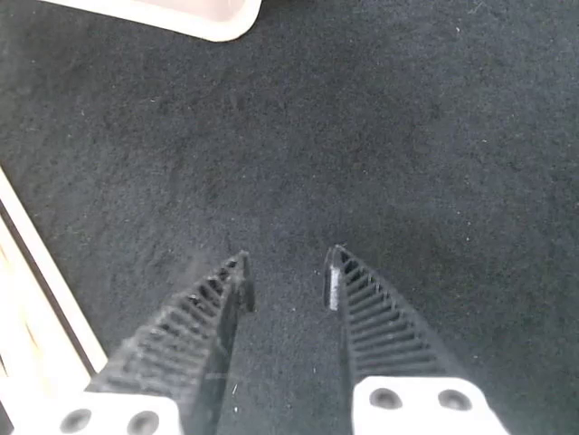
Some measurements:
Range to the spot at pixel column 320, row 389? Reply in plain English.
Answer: The distance between the lens and the spot at pixel column 320, row 389 is 0.170 m.
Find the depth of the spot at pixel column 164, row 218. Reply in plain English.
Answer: Along the camera's viewing axis, the spot at pixel column 164, row 218 is 0.180 m out.
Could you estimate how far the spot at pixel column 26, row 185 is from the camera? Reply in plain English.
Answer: The z-distance from the camera to the spot at pixel column 26, row 185 is 0.183 m.
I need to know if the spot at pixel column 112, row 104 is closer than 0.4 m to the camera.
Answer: Yes.
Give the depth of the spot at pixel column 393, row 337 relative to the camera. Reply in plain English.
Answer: From the lens, the spot at pixel column 393, row 337 is about 0.095 m away.
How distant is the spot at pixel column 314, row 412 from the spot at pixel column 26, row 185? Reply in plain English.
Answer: The segment joining the spot at pixel column 26, row 185 and the spot at pixel column 314, row 412 has a length of 0.158 m.
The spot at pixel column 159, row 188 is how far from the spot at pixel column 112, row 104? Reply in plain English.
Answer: The segment joining the spot at pixel column 112, row 104 and the spot at pixel column 159, row 188 has a length of 0.045 m.
